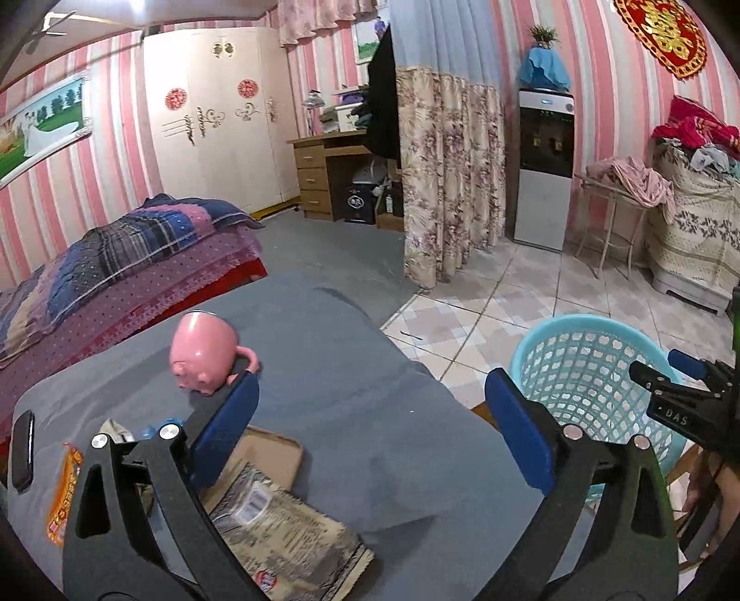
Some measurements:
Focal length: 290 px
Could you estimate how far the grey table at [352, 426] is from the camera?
23.5cm
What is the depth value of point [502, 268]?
143.6cm
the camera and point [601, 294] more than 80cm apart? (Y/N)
Y
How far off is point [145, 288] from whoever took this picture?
86.8cm
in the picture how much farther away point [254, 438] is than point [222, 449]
15.0cm
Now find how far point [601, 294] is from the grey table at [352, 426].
151.5cm
